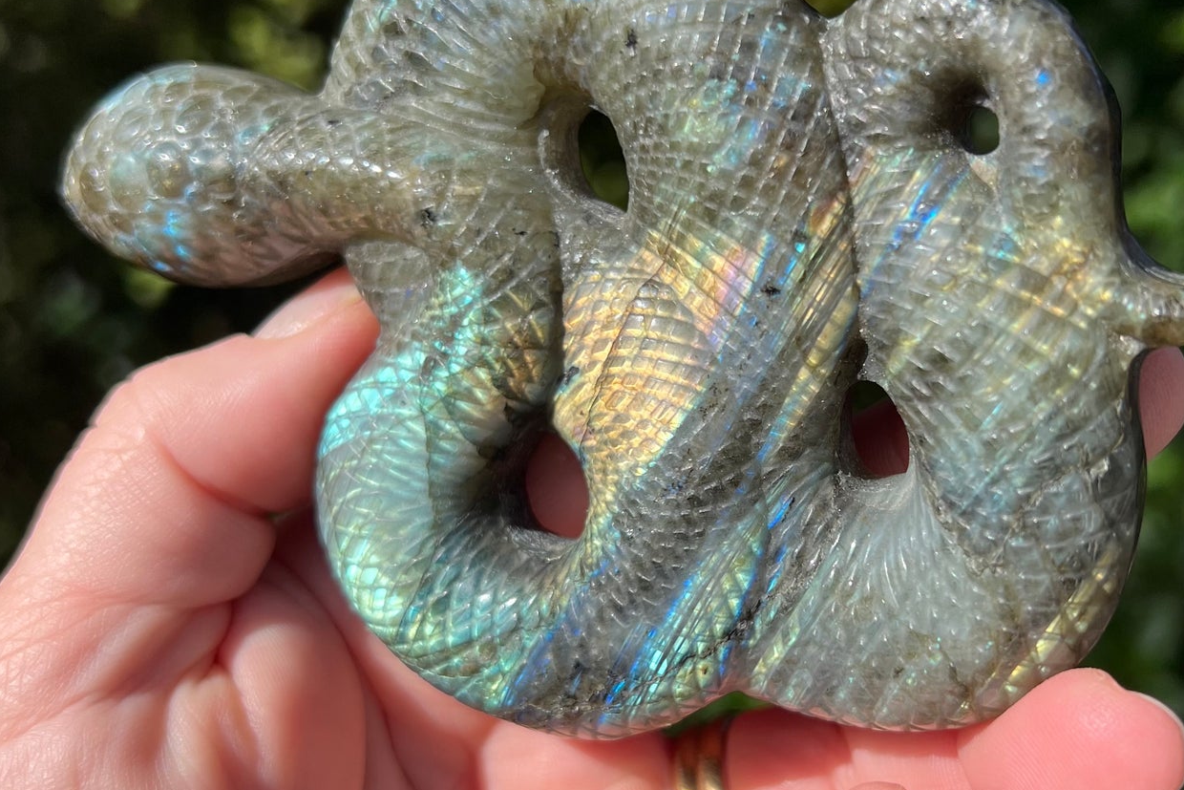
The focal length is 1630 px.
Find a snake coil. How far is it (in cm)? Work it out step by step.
Pixel: (687, 309)
Opposite edges: (118, 92), (1138, 489)
Apparent span = √((1138 - 118)² + (489 - 92)²) = 1095 px
Physical span ≈ 10.3 cm
Distance = focal length × physical span / apparent span = 1630 × 10.3 / 1095 = 15.3 cm
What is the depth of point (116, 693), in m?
0.163
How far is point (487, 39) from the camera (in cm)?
15.4
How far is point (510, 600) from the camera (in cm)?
15.7
